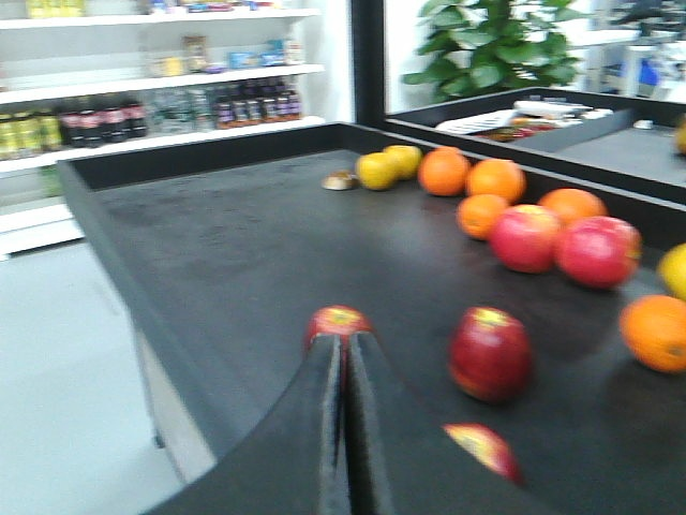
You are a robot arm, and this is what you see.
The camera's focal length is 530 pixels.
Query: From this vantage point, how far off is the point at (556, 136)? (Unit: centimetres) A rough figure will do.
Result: 136 centimetres
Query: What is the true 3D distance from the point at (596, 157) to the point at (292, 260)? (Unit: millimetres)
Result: 869 millimetres
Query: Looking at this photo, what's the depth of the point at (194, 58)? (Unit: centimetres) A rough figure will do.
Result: 290 centimetres
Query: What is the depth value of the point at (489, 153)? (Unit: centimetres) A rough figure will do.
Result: 117 centimetres
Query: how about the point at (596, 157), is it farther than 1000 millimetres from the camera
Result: Yes
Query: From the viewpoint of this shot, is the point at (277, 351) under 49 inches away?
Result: Yes
